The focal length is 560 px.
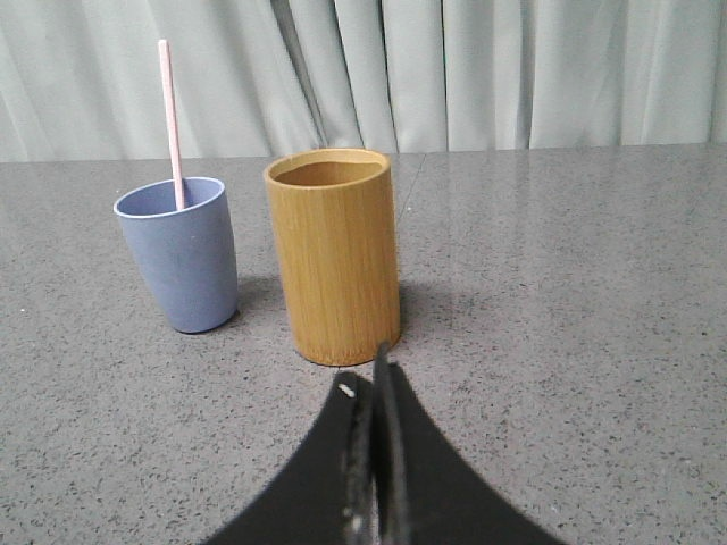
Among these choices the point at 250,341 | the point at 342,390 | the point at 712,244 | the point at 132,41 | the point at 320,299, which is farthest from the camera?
the point at 132,41

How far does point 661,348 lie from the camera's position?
0.367m

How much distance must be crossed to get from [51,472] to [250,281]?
22.3 centimetres

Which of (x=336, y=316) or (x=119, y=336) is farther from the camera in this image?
(x=119, y=336)

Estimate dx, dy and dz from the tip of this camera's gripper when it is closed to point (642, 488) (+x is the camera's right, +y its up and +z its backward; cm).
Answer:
(13.5, -8.0, -15.9)

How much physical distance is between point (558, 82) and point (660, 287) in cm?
37.4

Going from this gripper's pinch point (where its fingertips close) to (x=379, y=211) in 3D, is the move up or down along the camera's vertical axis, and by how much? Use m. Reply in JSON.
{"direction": "up", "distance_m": 0.061}

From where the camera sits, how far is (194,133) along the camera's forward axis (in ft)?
2.826

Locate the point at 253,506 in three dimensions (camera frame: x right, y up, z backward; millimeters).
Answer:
(-13, -30, -69)

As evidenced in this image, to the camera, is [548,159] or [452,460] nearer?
[452,460]

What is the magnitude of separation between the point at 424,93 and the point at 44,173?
599 mm

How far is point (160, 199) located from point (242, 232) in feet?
0.553

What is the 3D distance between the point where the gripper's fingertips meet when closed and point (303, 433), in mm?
229

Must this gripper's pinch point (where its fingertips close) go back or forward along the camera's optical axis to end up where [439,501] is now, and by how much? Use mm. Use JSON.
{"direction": "back", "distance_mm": 47}

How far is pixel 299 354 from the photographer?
0.399m

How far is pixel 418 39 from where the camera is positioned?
721mm

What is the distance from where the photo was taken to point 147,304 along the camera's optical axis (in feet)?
1.593

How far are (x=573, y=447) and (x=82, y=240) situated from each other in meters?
0.548

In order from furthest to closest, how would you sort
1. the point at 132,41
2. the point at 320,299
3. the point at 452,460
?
the point at 132,41 > the point at 320,299 > the point at 452,460

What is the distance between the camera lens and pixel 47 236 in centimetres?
64.8

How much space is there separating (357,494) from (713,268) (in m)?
0.468

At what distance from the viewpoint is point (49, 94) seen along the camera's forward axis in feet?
2.875

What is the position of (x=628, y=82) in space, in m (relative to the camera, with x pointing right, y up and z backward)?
(0.333, 0.220, -0.700)

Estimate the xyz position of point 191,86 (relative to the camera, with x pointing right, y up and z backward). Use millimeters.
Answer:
(-246, 252, -822)

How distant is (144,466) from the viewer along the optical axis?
0.321 metres

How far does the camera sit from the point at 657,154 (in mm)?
685
